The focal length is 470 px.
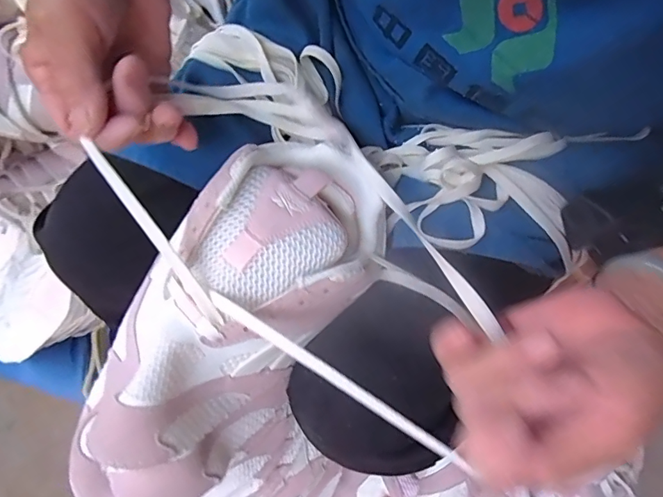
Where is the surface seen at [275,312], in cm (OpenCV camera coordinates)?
(-3.2, 3.8, 27.7)

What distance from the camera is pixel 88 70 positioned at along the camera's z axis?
242mm

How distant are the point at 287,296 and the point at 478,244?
134 mm

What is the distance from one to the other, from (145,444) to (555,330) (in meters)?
0.22

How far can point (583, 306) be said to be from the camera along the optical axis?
22.1 cm

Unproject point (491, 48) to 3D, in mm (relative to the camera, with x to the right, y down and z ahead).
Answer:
(99, -124, 286)

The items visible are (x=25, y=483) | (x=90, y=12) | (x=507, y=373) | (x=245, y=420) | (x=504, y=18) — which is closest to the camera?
(x=507, y=373)

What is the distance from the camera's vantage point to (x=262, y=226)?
284mm

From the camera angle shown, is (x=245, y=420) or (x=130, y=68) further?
(x=245, y=420)

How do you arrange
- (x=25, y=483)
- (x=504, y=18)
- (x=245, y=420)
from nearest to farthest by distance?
(x=504, y=18) < (x=245, y=420) < (x=25, y=483)

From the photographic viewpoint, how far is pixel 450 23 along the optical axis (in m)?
0.29

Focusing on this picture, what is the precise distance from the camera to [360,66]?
0.38 m

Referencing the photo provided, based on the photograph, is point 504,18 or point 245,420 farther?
point 245,420

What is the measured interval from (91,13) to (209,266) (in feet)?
0.47

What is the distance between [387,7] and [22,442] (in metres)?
0.81

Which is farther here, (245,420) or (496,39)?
(245,420)

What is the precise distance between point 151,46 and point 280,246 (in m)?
0.14

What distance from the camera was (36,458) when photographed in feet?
2.44

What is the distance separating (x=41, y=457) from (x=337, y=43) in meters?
0.75

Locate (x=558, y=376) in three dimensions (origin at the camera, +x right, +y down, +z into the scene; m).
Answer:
(0.095, 0.054, 0.192)

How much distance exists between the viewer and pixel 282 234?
0.926ft

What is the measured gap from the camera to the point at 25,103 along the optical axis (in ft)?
1.89

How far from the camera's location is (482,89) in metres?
0.31
